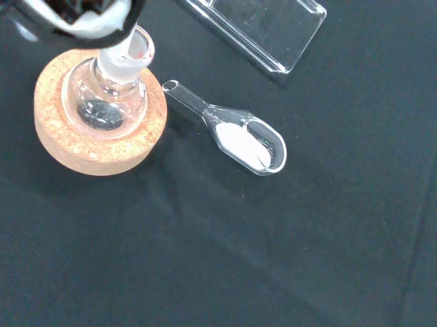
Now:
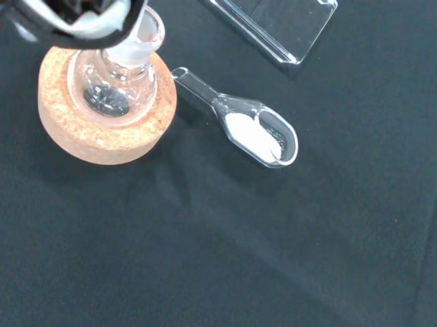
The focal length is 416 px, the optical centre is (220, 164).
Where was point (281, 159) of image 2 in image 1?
[270, 166]
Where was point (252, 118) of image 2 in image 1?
[241, 127]
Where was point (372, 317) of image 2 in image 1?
[359, 318]
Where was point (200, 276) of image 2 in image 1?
[191, 281]
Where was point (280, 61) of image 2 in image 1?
[270, 71]
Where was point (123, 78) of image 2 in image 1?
[115, 93]
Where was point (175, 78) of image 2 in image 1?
[166, 90]
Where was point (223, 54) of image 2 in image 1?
[214, 65]
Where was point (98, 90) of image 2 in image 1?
[91, 105]
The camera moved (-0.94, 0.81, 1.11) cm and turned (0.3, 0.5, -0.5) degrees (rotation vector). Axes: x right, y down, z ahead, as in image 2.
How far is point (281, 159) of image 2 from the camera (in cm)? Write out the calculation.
In image 1: (270, 166)
Lens distortion: small
With the camera's turn undone = (270, 166) rotated by (-0.3, -0.5, 0.5) degrees = (266, 169)
Disparity in x = 266 − 281 = -15 px
Pixels from centre = 266 − 220 = 46 px
Depth = (focal length × move right − pixels from centre × move ahead) / disparity = (416 × (-0.94) − 46 × 1.11) / (-15) = (-391.04 − 51.06) / (-15) = -442.1 / (-15) = 29.5 cm
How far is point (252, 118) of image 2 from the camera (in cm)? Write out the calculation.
In image 1: (241, 127)
Lens distortion: small
With the camera's turn undone = (241, 127) rotated by (-0.3, -0.5, 0.5) degrees = (238, 129)
Disparity in x = 238 − 252 = -14 px
Pixels from centre = 238 − 220 = 18 px
Depth = (focal length × move right − pixels from centre × move ahead) / disparity = (416 × (-0.94) − 18 × 1.11) / (-14) = (-391.04 − 19.98) / (-14) = -411.02 / (-14) = 29.4 cm
